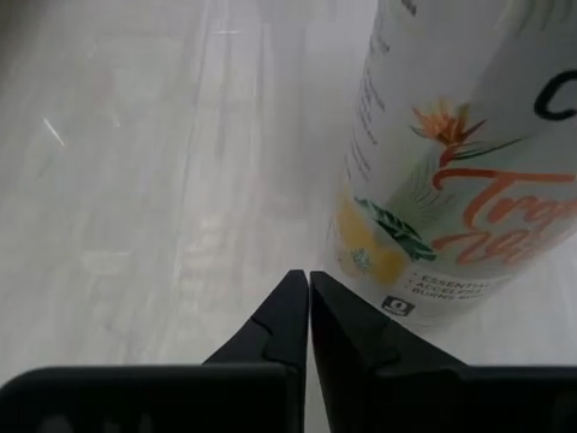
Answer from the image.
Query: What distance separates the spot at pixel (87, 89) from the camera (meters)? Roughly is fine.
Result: 0.20m
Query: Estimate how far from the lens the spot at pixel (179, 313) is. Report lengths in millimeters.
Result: 143mm
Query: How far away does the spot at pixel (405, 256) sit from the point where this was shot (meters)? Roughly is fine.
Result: 0.10m
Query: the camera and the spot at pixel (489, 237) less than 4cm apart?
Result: no
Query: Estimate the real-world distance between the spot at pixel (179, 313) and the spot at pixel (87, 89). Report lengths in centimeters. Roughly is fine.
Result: 13cm
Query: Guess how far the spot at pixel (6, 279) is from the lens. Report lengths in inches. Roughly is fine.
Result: 6in
